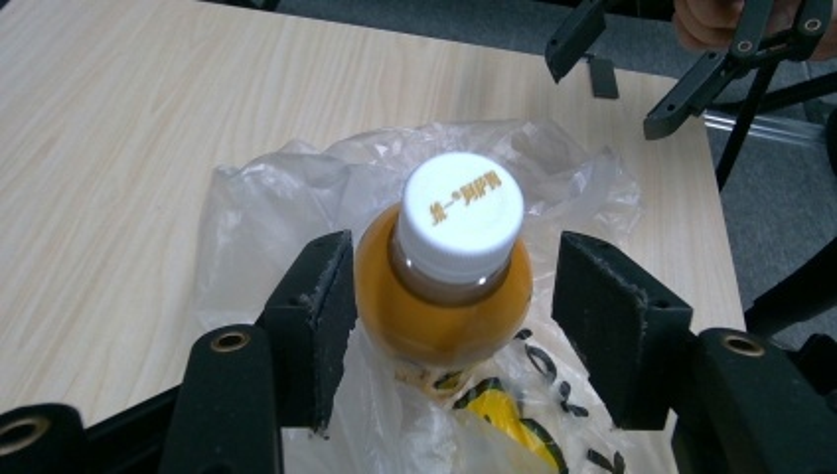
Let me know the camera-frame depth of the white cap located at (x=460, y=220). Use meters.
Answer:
0.099 meters
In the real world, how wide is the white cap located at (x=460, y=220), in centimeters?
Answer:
2.8 centimeters
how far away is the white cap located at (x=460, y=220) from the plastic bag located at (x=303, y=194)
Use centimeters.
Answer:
10.6 centimeters
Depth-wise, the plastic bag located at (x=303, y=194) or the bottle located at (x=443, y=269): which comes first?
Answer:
The bottle
